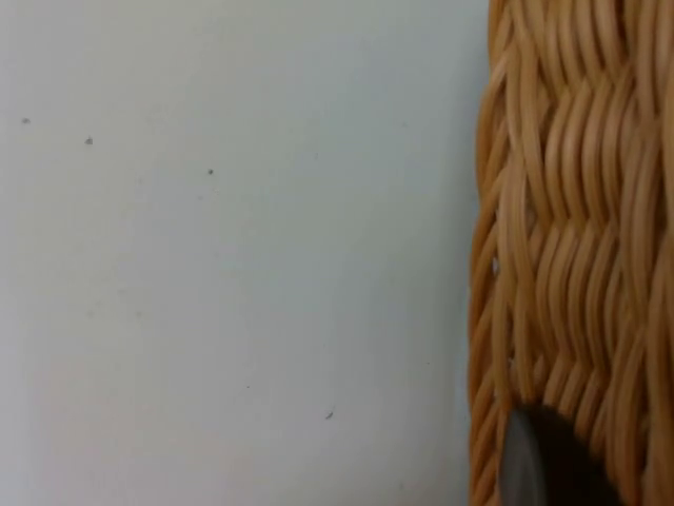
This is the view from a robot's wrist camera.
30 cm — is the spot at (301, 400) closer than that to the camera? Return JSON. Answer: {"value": true}
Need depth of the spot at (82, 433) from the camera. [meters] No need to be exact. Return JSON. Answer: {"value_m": 0.17}
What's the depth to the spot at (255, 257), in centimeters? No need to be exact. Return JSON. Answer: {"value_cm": 19}
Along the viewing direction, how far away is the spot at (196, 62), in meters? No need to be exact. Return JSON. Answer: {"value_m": 0.18}
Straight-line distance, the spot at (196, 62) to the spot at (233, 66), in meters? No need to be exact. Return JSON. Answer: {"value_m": 0.01}
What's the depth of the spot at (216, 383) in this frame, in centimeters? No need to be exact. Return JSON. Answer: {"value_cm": 19}
